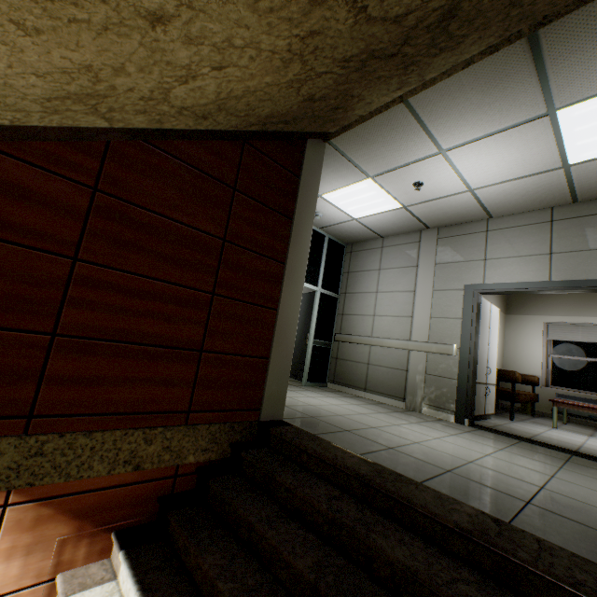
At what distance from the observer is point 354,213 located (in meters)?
5.43

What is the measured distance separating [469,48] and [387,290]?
4.17 meters

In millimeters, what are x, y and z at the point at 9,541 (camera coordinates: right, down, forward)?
(-1691, 1423, 1748)

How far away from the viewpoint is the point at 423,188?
4352 mm

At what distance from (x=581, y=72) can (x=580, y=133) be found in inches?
32.0

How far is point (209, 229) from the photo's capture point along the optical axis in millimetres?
2609

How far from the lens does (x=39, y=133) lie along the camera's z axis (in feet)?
5.80

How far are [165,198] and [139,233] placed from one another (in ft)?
1.19

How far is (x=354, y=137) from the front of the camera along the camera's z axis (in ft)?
11.6

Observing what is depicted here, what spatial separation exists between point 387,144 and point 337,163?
745 millimetres

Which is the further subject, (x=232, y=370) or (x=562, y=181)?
(x=562, y=181)

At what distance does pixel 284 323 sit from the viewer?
3143 millimetres

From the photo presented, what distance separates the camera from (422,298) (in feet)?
17.7

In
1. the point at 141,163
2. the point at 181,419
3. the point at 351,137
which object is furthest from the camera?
the point at 351,137

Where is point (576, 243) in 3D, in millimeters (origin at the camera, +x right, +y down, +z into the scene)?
(3748, -737, 4031)

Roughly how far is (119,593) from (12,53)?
2829 mm

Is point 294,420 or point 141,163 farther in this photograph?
point 294,420

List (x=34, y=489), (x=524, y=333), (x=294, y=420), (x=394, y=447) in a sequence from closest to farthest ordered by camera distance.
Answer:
(x=34, y=489) < (x=394, y=447) < (x=294, y=420) < (x=524, y=333)

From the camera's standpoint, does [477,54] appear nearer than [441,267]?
Yes

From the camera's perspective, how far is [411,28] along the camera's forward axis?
1729mm

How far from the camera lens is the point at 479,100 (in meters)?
2.81

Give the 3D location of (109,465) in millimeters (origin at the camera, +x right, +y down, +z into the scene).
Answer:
(-1305, 1157, 2062)

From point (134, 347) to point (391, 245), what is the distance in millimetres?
5230
